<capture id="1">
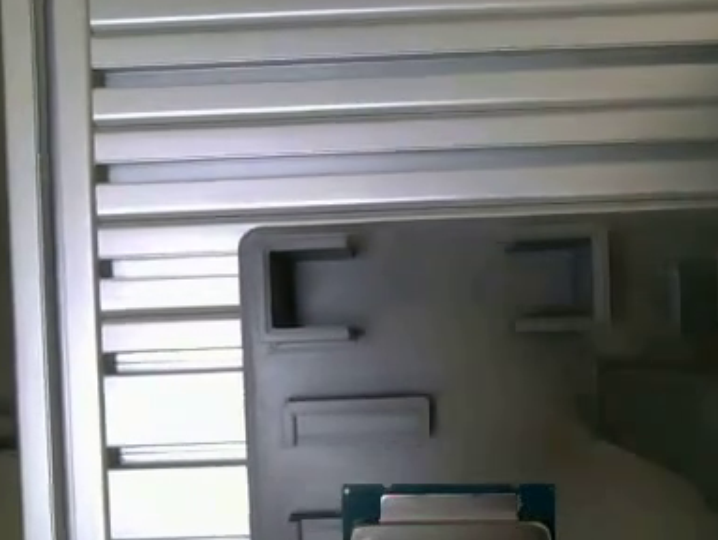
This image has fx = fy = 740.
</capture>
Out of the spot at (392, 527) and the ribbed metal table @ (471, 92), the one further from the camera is the ribbed metal table @ (471, 92).
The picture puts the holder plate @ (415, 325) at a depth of 29 cm.
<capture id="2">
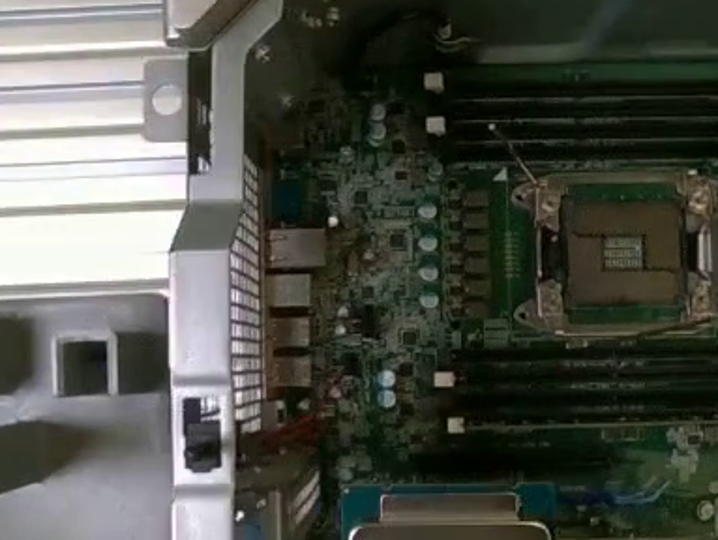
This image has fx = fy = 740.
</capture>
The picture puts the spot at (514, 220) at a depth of 35 cm.
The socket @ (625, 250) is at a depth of 35 cm.
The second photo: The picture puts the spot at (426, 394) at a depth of 35 cm.
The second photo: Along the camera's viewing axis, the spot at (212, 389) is 20 cm out.
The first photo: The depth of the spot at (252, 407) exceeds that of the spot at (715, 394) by 13 cm.
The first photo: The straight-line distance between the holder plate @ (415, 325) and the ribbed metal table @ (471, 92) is 10 cm.
